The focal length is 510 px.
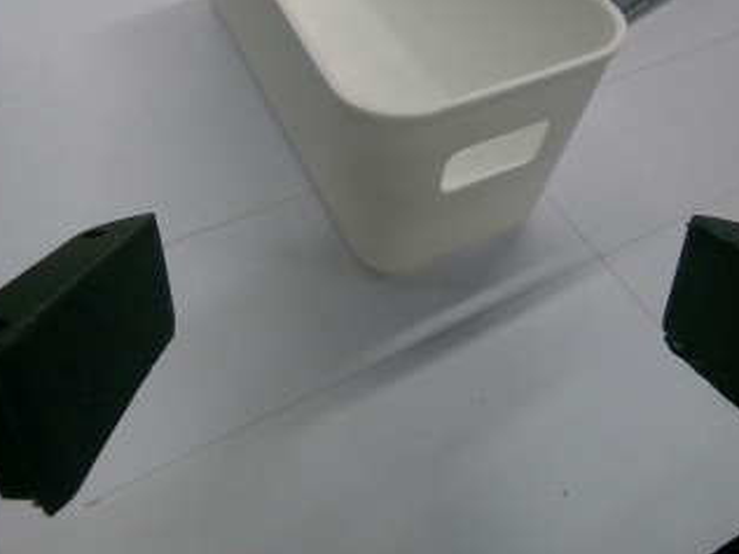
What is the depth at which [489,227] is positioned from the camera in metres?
0.213

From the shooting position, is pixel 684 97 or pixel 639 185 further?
pixel 684 97

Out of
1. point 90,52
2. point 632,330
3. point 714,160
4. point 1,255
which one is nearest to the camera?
point 632,330

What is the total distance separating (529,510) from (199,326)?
141mm

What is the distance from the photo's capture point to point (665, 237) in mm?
227

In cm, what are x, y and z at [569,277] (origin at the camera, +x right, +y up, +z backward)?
(8.7, 0.0, -21.6)

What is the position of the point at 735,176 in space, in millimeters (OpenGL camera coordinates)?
(182, 50, -244)

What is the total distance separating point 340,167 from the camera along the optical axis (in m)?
0.173

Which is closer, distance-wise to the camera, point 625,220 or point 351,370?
point 351,370

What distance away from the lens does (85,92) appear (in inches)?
11.15

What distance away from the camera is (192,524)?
0.556ft

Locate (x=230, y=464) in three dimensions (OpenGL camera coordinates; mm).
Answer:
(-49, -66, -179)

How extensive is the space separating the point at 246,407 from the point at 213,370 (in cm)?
2.1

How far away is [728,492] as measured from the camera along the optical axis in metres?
0.170

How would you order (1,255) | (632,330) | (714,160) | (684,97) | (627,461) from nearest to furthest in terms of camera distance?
(627,461) → (632,330) → (1,255) → (714,160) → (684,97)

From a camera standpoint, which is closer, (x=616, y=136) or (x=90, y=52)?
(x=616, y=136)

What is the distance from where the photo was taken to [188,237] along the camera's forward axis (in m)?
0.231

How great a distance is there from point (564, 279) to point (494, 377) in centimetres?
5.7

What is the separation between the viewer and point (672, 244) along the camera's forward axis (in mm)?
224

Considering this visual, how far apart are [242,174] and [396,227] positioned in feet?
0.343

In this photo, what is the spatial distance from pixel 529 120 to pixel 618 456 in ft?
0.398

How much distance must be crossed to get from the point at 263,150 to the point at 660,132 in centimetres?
20.8

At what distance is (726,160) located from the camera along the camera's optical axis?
0.250 metres
